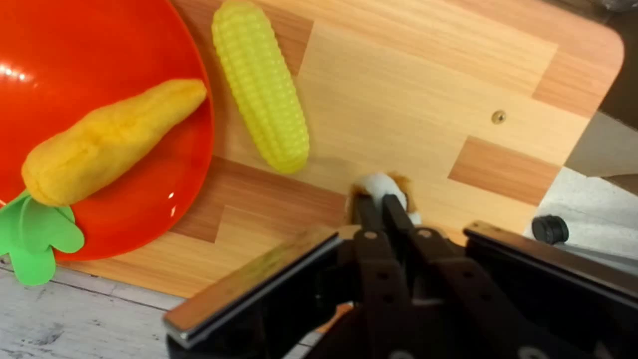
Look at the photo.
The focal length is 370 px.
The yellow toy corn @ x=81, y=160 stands 1.8 in high.
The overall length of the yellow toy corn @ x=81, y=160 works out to 4.1 in.
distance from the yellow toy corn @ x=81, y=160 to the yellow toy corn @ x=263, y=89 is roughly 3.9 in
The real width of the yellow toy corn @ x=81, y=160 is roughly 1.3 in.
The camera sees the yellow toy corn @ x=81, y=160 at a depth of 7.3 in.
